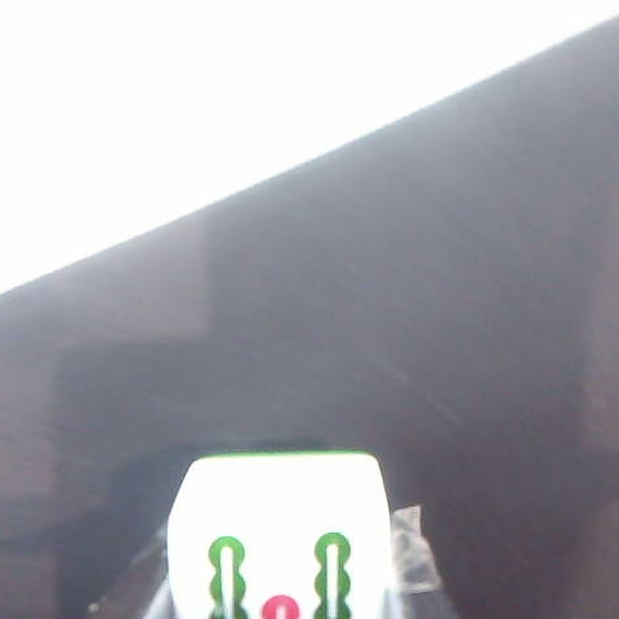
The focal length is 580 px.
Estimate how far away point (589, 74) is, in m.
0.12
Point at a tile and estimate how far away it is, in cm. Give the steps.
Pixel: (281, 537)
Edges: (167, 535), (391, 535)
Size in the image = 391 - 167 = 224 px
Actual size ~ 3.3 cm
Depth = focal length * actual size / size in the image = 580 * 3.3 / 224 = 8.5 cm
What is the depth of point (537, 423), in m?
0.12
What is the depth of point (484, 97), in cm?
11.8
